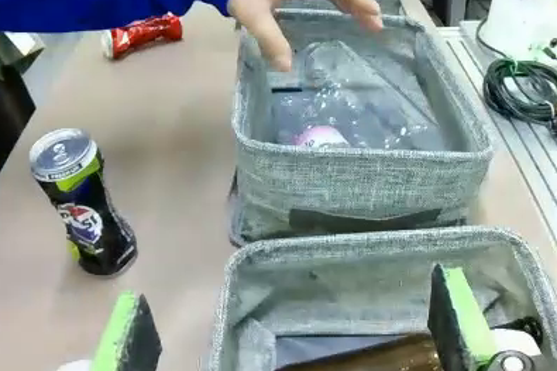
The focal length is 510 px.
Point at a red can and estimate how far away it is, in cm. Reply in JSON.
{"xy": [120, 41], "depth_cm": 74.4}
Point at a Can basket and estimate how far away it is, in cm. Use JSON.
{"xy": [292, 189], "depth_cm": 39.7}
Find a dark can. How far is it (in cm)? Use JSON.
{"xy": [66, 161], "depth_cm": 37.2}
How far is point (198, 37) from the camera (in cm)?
78.9
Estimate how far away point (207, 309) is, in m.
0.408
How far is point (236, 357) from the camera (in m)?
0.361
